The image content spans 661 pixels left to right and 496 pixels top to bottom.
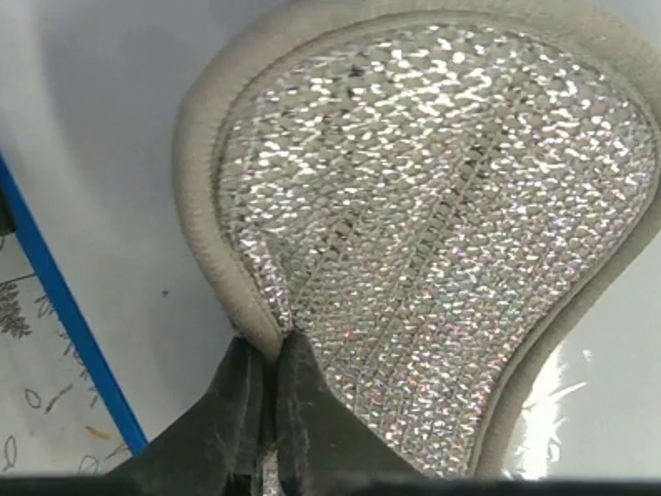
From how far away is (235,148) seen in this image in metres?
0.12

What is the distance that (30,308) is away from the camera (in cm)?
18.0

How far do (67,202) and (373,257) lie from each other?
6.7 cm

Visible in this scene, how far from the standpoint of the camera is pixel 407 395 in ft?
0.50

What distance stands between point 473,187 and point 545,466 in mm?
90

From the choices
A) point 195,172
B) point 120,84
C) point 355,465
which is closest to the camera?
point 355,465

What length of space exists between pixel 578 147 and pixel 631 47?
0.02m

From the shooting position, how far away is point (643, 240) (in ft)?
0.47

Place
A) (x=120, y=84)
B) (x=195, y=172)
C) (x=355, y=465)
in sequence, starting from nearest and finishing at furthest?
(x=355, y=465) < (x=195, y=172) < (x=120, y=84)

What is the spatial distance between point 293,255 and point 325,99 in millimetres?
29

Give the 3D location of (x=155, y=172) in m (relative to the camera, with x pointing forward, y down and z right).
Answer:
(0.149, -0.016, -0.037)

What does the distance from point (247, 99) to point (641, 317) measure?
3.95 inches

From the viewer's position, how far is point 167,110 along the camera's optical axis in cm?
14.3

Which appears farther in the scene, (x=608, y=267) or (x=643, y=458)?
(x=643, y=458)

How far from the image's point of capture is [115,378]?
0.567ft

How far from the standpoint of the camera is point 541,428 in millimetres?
179

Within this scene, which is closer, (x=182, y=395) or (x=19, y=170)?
(x=19, y=170)

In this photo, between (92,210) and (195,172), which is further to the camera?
(92,210)

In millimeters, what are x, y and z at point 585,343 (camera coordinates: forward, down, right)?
(165, 21, 56)

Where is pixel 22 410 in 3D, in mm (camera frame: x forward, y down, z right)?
(183, 43, -82)

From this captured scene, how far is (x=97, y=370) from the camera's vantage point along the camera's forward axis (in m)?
0.17

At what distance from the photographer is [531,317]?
14.9 centimetres
